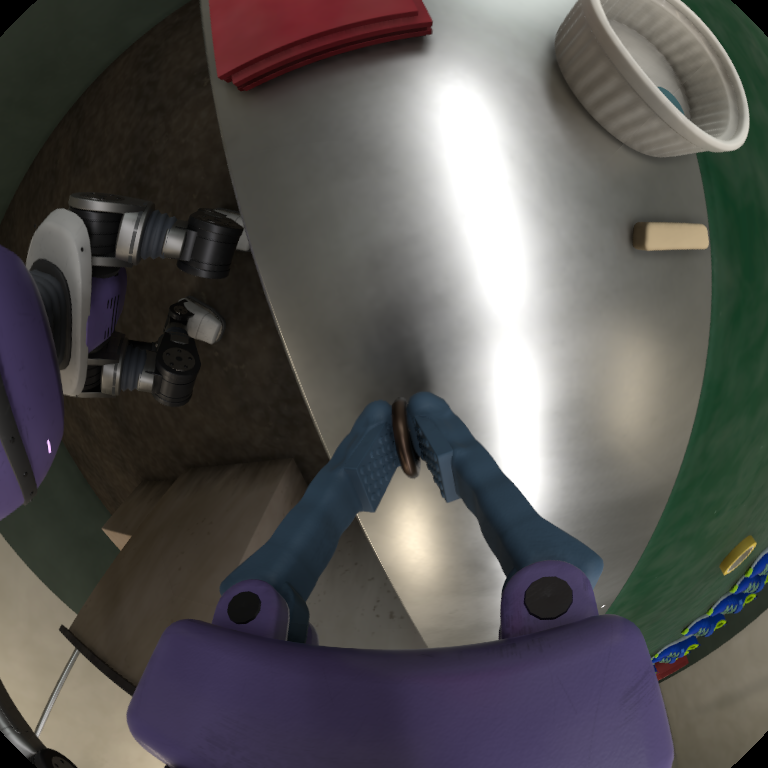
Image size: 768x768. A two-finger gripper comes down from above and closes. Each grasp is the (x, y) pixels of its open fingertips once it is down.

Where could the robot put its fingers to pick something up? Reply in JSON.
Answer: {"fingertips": [[661, 199], [669, 270]]}

